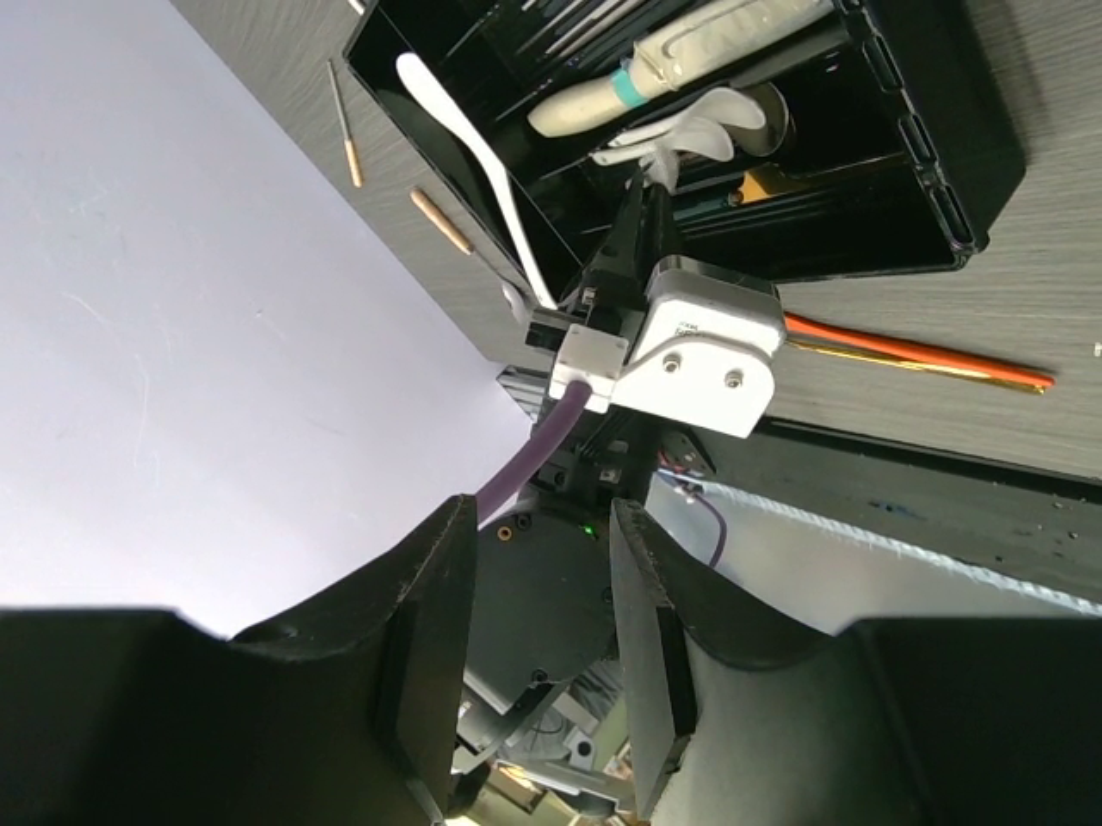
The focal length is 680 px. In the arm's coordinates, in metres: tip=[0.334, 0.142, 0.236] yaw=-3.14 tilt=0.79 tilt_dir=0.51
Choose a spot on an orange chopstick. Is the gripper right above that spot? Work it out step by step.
Orange chopstick: pixel (901, 348)
Going straight down, the gripper lands: above the image
Offset right in the image ≈ 0.063 m
Offset up in the image ≈ -0.181 m
Image right, in the arm's axes = (cos(yaw), sin(yaw)) = (cos(-3.14), sin(-3.14)) = (-1.000, -0.002)
Image up, in the arm's axes = (-sin(yaw), cos(yaw)) = (0.002, -1.000)
Move = offset right × image right + offset up × image up = 0.063 × (-1.000, -0.002) + (-0.181) × (0.002, -1.000) = (-0.063, 0.181) m
Target = tip + move = (0.334, 0.142) + (-0.063, 0.181) = (0.271, 0.323) m
Length of the move = √((-0.063)² + 0.181²) = 0.192 m
Lined up (within 0.02 m)? 0.192 ≥ 0.02, so no
